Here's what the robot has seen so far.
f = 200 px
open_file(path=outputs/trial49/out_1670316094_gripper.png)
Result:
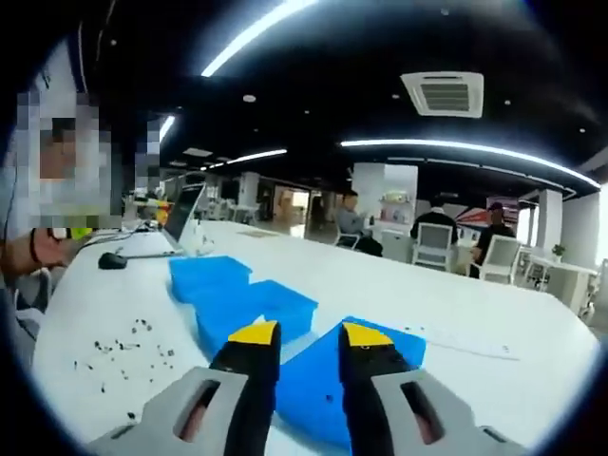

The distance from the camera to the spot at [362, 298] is 0.4 m.
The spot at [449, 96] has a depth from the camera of 1.5 m.
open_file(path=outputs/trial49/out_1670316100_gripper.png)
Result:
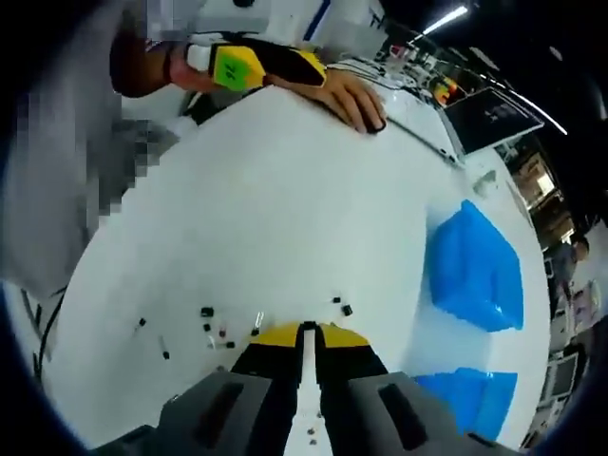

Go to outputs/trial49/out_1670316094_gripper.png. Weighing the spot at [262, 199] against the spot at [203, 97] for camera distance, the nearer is the spot at [203, 97].
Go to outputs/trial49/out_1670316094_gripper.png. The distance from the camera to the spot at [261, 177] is 4.8 m.
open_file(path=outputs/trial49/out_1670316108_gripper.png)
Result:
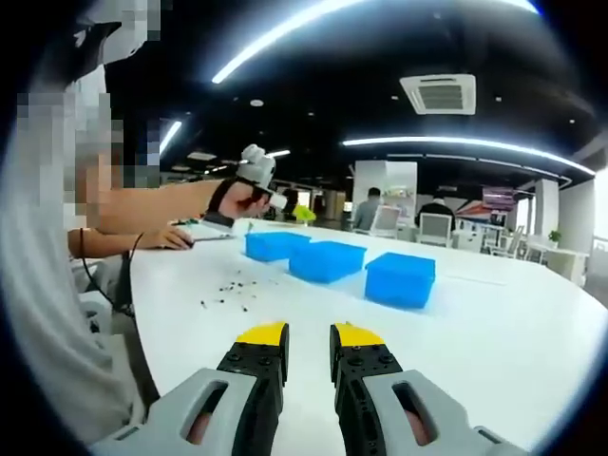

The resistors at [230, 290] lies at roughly 0.3 m from the camera.
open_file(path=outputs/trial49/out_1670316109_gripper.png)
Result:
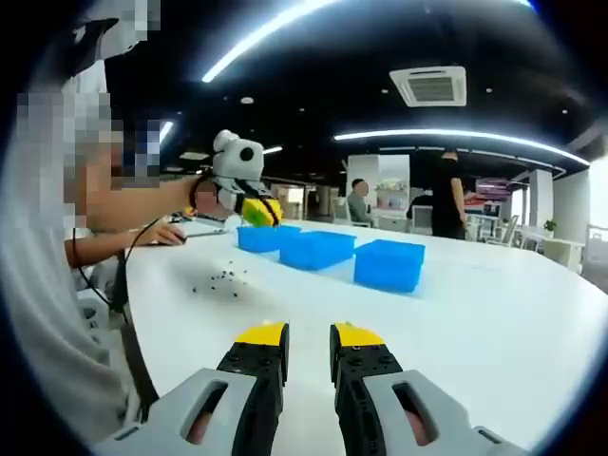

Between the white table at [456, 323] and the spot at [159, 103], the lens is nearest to the white table at [456, 323].
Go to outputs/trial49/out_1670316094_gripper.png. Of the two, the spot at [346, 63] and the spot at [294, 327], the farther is the spot at [346, 63].
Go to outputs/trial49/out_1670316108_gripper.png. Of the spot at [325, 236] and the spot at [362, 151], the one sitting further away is the spot at [362, 151].
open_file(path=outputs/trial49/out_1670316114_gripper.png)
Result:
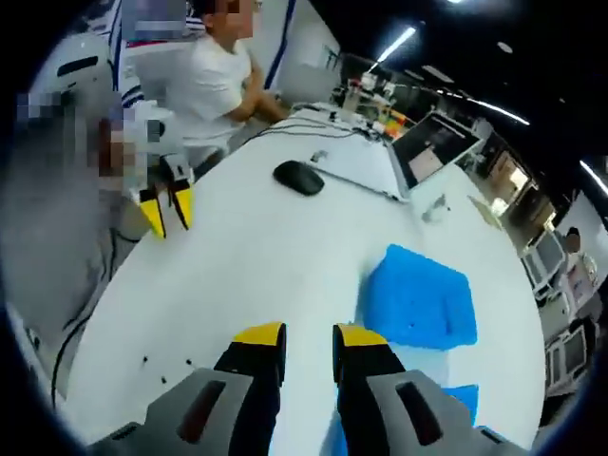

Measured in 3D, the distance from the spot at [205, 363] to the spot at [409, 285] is 0.3 m.
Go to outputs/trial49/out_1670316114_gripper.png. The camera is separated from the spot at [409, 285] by 0.3 m.
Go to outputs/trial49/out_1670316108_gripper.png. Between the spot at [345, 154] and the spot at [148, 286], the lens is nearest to the spot at [148, 286].
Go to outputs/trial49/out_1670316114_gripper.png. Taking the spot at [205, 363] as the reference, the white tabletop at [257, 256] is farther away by 0.1 m.
